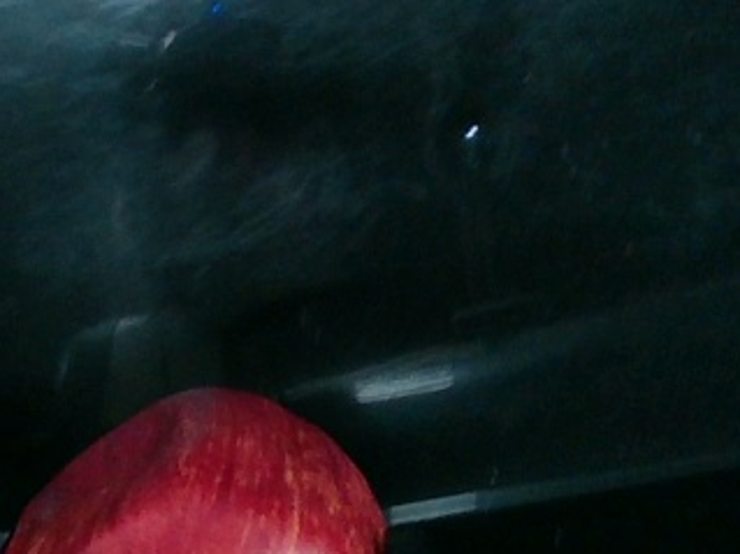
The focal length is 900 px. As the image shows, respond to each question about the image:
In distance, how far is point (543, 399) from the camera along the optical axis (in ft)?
0.873

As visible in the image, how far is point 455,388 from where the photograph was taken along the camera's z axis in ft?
0.859

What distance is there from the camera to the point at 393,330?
9.97 inches

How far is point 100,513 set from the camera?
130 millimetres

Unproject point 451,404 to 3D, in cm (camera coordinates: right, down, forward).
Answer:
(2.2, 3.6, 26.4)

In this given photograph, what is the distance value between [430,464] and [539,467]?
0.105 ft

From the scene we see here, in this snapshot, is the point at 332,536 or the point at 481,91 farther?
the point at 481,91

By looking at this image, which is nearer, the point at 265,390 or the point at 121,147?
the point at 121,147

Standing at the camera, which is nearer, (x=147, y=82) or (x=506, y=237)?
(x=147, y=82)

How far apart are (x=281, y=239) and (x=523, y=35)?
8.0 cm

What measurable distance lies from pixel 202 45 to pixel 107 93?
0.027m

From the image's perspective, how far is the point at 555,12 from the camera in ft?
0.739

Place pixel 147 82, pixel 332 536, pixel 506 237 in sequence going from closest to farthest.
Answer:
pixel 332 536
pixel 147 82
pixel 506 237

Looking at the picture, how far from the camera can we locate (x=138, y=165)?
0.746ft

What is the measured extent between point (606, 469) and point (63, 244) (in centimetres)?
16.9

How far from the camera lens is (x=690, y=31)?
0.759ft

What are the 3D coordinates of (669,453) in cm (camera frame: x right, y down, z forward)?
(8.6, 5.1, 27.6)

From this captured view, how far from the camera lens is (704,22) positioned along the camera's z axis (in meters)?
0.231

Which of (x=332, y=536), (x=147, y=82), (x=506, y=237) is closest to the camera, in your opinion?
(x=332, y=536)

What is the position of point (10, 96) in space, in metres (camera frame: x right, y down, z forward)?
(-0.091, -0.046, 0.216)

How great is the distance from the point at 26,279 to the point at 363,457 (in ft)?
0.358

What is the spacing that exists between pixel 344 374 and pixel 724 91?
0.124 meters

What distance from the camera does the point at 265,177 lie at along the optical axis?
233 millimetres
